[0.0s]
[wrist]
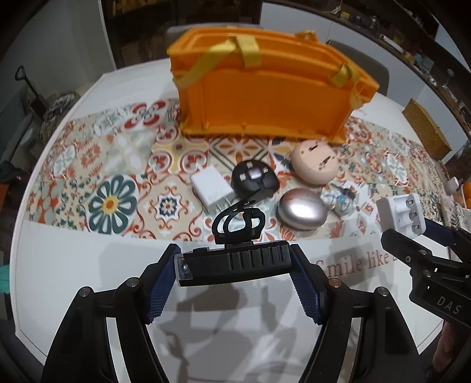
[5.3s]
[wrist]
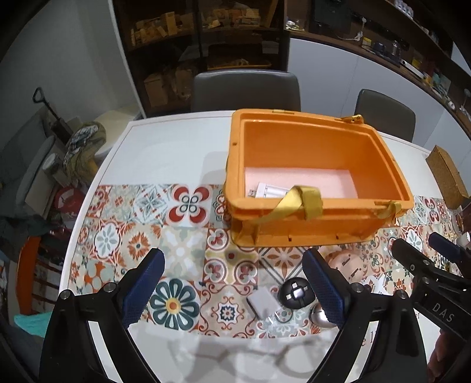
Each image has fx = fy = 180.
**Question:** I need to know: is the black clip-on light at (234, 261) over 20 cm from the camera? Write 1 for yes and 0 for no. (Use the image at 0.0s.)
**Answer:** 0

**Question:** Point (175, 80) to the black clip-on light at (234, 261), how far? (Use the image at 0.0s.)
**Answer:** 21.7 cm

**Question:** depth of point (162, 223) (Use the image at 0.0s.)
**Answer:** 20.8 cm

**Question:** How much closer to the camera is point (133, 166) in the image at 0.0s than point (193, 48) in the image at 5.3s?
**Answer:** 89.7 cm

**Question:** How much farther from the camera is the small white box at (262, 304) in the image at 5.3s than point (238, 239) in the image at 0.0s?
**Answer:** 12.9 cm

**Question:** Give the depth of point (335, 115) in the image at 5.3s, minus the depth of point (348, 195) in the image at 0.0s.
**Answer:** 64.5 cm

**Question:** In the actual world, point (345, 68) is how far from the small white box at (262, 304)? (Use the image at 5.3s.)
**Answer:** 106.0 cm

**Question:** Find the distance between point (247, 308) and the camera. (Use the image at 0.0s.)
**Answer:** 17.2 cm

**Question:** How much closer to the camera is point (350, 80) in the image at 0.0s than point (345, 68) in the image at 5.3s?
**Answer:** 45.6 cm

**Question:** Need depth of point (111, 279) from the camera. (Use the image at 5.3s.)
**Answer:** 27.4 cm

